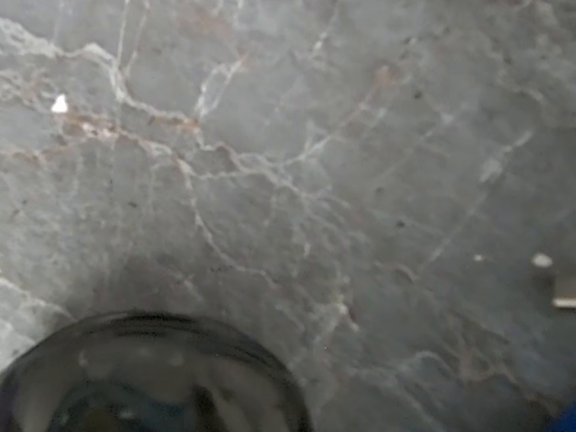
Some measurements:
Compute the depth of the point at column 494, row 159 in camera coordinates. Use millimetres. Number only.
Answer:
110
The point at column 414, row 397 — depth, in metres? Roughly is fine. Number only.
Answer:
0.11
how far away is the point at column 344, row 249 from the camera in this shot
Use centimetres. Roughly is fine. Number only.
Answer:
11
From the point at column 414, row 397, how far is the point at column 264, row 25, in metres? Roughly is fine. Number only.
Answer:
0.07
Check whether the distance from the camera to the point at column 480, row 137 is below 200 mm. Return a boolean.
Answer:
true
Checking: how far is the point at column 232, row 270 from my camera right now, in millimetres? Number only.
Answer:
101
